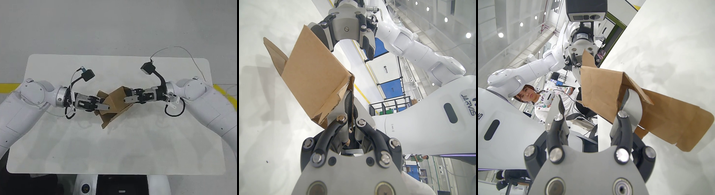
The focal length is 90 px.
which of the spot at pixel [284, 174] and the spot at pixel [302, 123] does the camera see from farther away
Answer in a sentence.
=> Comparing the spot at pixel [302, 123] and the spot at pixel [284, 174], the more distant object is the spot at pixel [302, 123].
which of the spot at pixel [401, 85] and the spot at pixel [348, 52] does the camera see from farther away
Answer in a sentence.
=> Comparing the spot at pixel [348, 52] and the spot at pixel [401, 85], the more distant object is the spot at pixel [401, 85].
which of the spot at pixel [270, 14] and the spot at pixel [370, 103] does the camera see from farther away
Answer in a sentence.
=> Comparing the spot at pixel [370, 103] and the spot at pixel [270, 14], the more distant object is the spot at pixel [370, 103].
